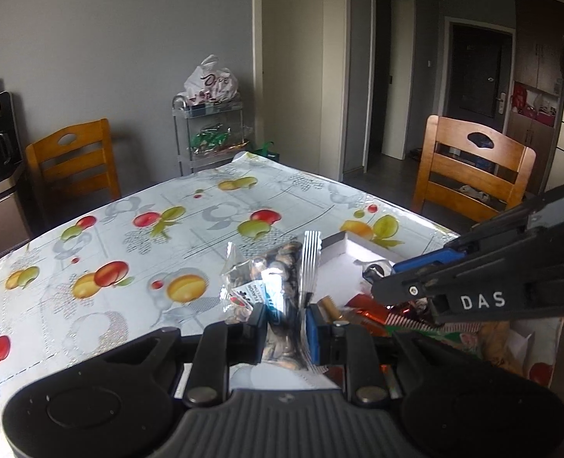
Operator: Where in the image can you see a metal cart?
Robot: (210, 134)
Operator: From where the camera sits, does point (296, 38) lie nearer than the white box at (338, 248)? Reply YES or NO.
Robot: NO
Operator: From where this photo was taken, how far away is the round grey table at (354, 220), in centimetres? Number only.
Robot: not in this picture
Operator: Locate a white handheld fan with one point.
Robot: white handheld fan not visible
